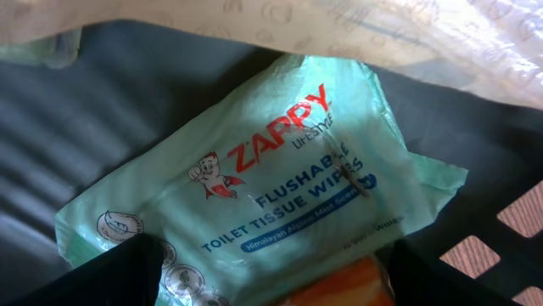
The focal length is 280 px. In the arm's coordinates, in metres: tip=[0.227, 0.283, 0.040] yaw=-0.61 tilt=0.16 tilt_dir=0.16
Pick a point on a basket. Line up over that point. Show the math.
Basket: at (93, 119)
Where the gripper would land: (269, 251)
Error right in the picture ≈ -0.057 m
Error up in the picture ≈ 0.045 m
Picture right, in the arm's axes = (cos(yaw), sin(yaw)) = (cos(-0.61), sin(-0.61)) = (0.820, -0.573)
Picture up, in the arm's axes = (-sin(yaw), cos(yaw)) = (0.573, 0.820)
Move = error right · picture right + error up · picture up = -0.057 · (0.820, -0.573) + 0.045 · (0.573, 0.820) = (-0.021, 0.070) m
New position = tip + move = (0.227, 0.283) + (-0.021, 0.070) = (0.206, 0.353) m
Length of the move = √((-0.021)² + 0.070²) = 0.073 m
Lined up before moving (within 0.02 m)? 0.073 ≥ 0.02, so no
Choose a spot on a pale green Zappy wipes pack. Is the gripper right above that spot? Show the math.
Pale green Zappy wipes pack: at (254, 195)
Where the gripper would land: (269, 251)
Error right in the picture ≈ -0.005 m
Error up in the picture ≈ 0.023 m
Picture right, in the arm's axes = (cos(yaw), sin(yaw)) = (cos(-0.61), sin(-0.61)) = (0.820, -0.573)
Picture up, in the arm's axes = (-sin(yaw), cos(yaw)) = (0.573, 0.820)
Move = error right · picture right + error up · picture up = -0.005 · (0.820, -0.573) + 0.023 · (0.573, 0.820) = (0.009, 0.022) m
New position = tip + move = (0.227, 0.283) + (0.009, 0.022) = (0.236, 0.305) m
Length of the move = √(0.009² + 0.022²) = 0.024 m
Lined up (within 0.02 m)? 0.024 ≥ 0.02, so no
